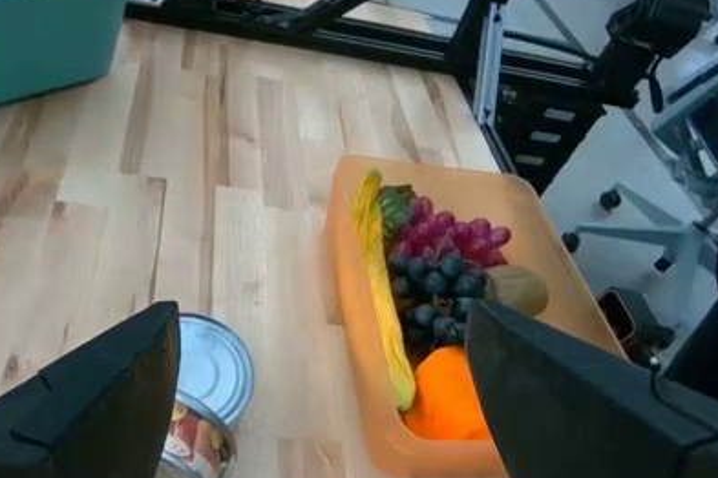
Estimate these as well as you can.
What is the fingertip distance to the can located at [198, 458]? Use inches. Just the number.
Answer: 8.0
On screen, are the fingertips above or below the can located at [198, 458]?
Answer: above
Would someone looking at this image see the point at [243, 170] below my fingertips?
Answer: no
